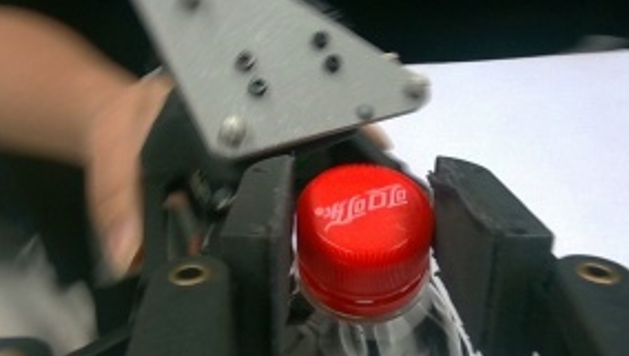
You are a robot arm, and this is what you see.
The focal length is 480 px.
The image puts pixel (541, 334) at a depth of 7 cm.
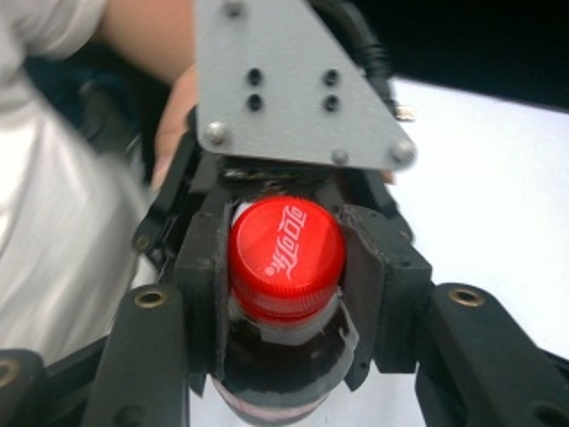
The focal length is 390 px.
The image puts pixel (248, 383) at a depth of 12 cm.
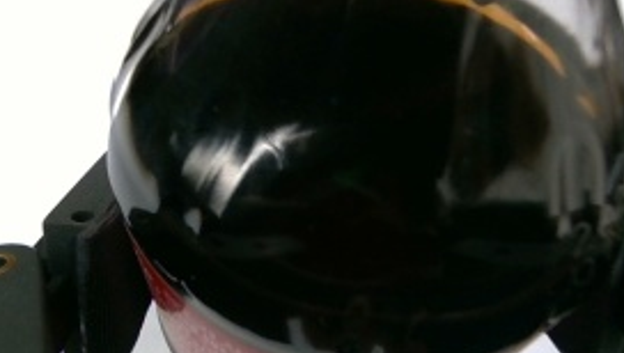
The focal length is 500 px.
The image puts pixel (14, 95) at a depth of 24 cm.
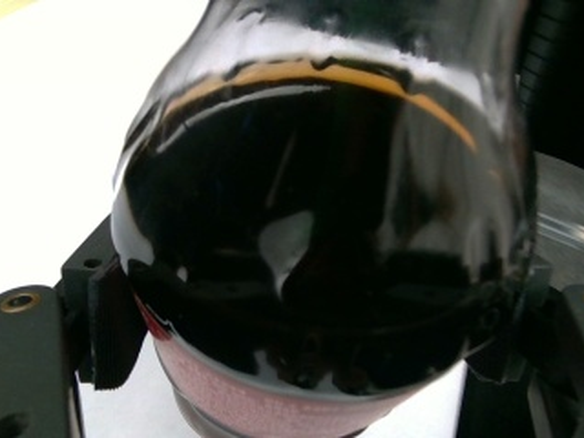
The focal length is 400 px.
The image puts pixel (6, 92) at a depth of 31 cm.
